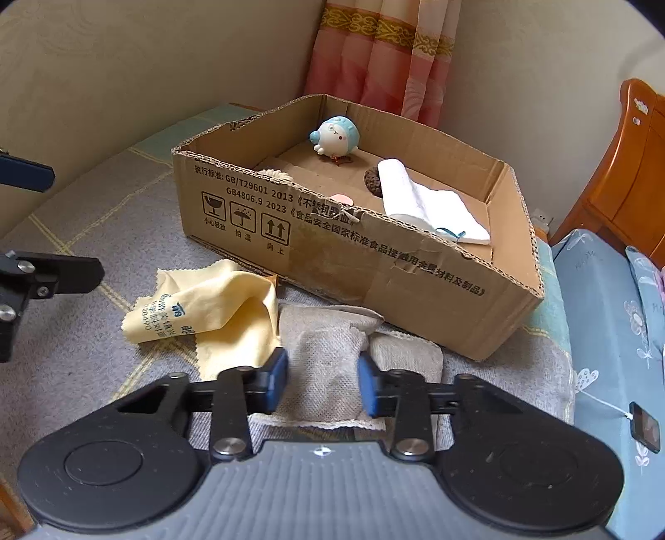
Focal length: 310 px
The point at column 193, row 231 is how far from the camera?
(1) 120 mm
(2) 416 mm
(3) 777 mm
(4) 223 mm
4
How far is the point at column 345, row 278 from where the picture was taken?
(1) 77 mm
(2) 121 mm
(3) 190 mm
3
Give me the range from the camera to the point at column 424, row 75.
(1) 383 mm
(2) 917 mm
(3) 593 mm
3
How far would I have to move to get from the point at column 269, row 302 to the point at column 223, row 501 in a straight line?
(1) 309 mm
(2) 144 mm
2
